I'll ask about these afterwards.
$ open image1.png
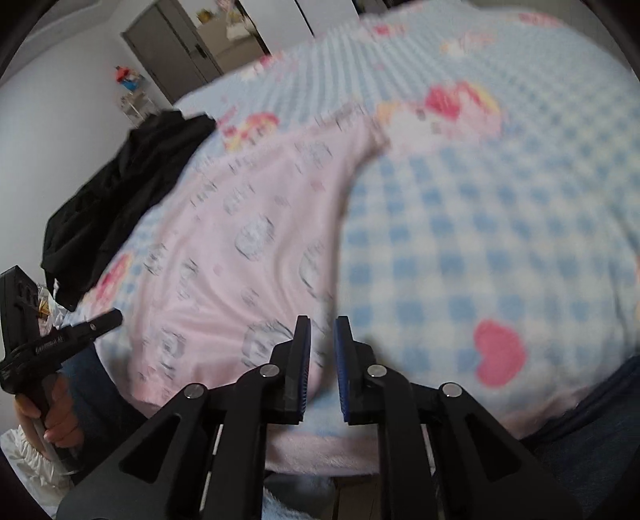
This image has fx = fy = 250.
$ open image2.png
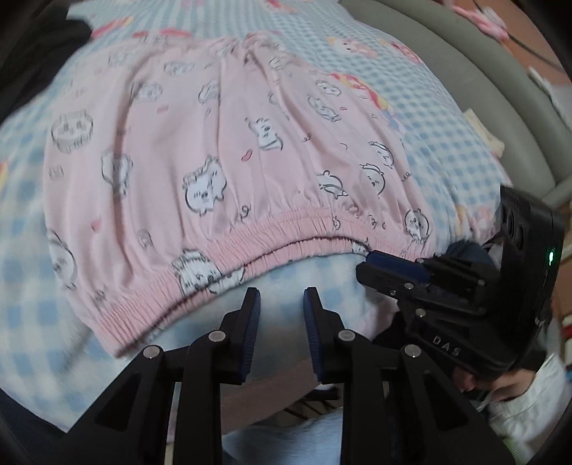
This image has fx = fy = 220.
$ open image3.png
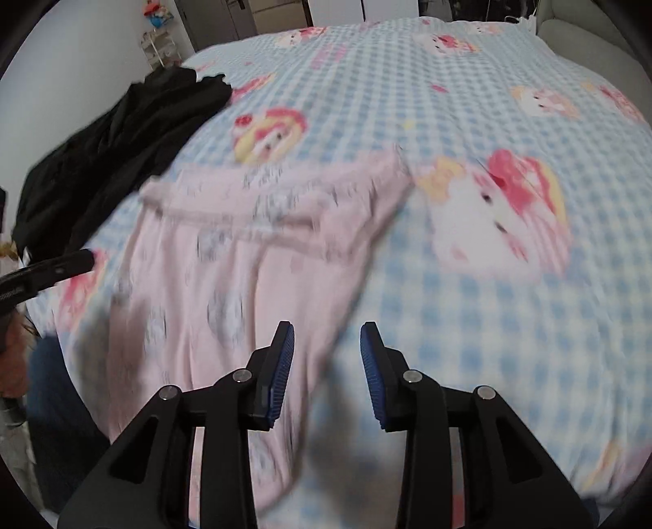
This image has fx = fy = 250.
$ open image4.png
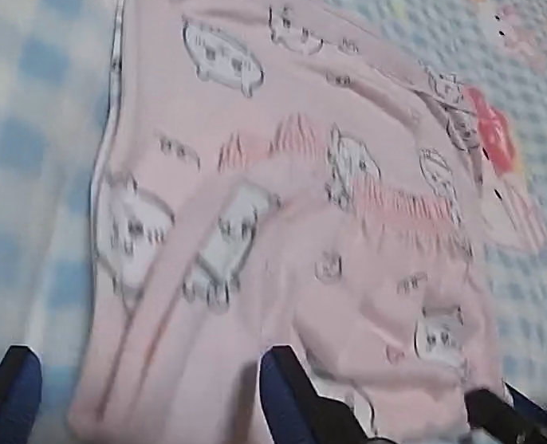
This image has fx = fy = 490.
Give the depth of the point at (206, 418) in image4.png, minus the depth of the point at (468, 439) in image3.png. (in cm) 7.0
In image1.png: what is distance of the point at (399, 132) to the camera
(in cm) 22.2
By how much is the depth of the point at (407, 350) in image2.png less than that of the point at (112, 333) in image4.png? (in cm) 5.4
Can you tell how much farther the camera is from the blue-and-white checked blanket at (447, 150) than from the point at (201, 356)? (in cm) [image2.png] 26.5
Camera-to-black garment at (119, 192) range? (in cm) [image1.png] 40.4
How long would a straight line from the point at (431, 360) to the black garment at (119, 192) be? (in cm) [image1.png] 62.3
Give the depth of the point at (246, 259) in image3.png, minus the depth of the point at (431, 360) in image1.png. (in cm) 7.3
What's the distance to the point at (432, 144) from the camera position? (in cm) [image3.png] 22.2
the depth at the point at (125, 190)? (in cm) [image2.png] 12.5
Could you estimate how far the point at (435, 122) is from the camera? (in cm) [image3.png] 24.0
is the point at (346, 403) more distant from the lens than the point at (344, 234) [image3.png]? no
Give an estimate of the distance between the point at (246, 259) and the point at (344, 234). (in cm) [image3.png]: 7.8
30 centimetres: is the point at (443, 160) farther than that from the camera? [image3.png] no
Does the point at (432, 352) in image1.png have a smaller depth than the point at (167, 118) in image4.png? yes
